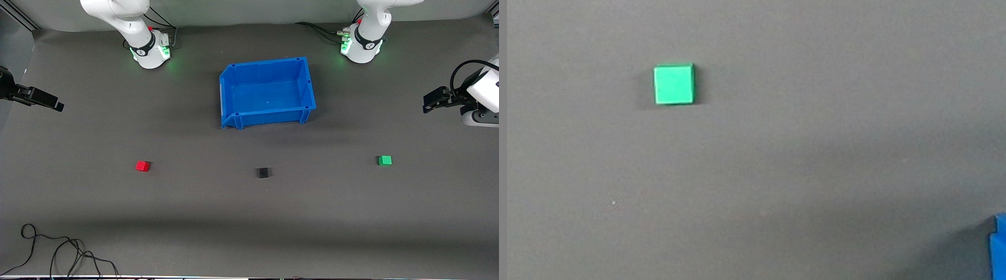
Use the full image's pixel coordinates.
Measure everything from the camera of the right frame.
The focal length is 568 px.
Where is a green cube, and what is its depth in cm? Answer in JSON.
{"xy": [674, 83], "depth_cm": 54.5}
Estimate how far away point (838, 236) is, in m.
0.609
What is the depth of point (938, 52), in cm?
56.3
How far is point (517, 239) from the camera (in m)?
0.616
